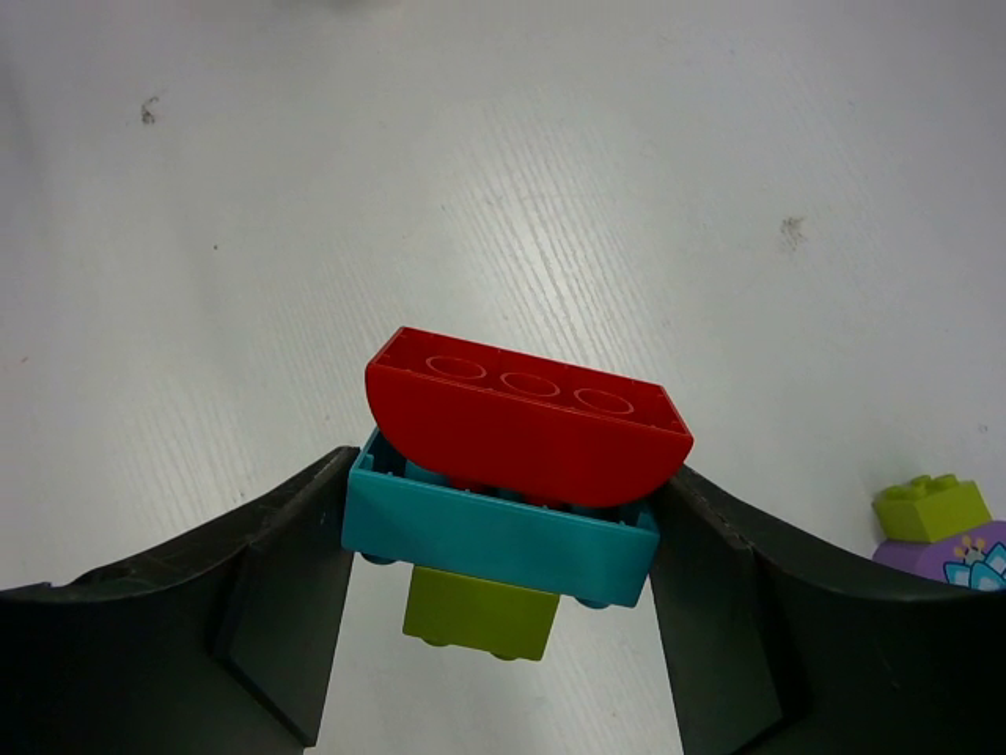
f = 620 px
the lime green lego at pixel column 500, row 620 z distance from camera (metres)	0.134
